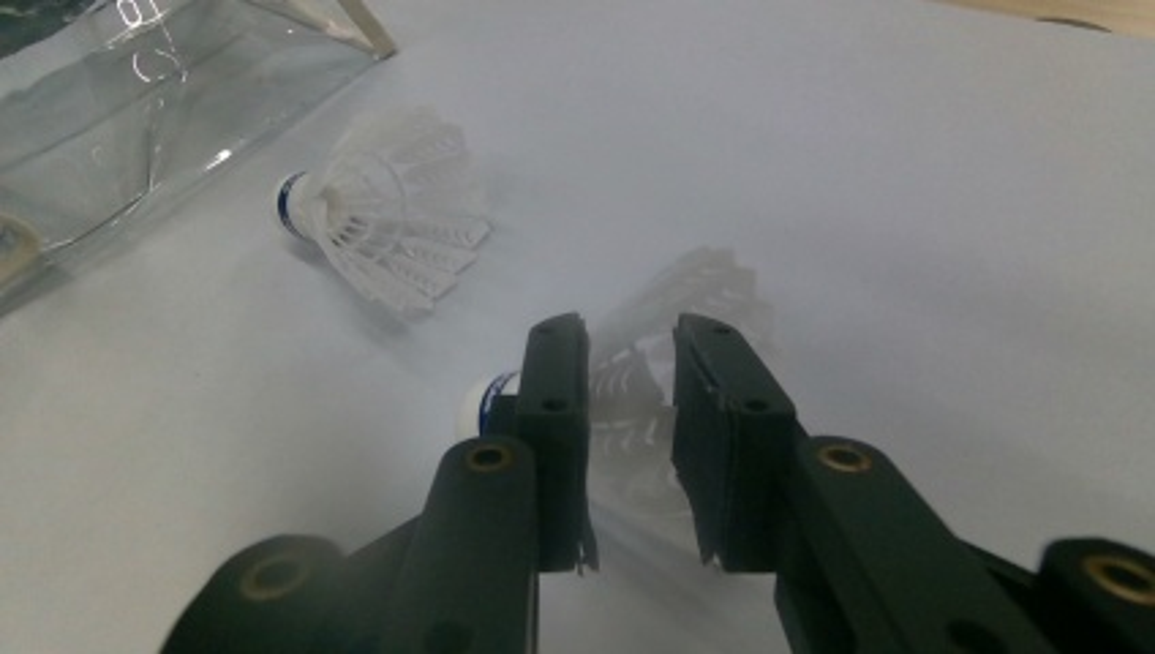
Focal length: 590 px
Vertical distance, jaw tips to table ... 2.1 inches
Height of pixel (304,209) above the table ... 1.0 inches
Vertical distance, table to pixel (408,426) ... 0.0 inches
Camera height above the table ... 5.9 inches
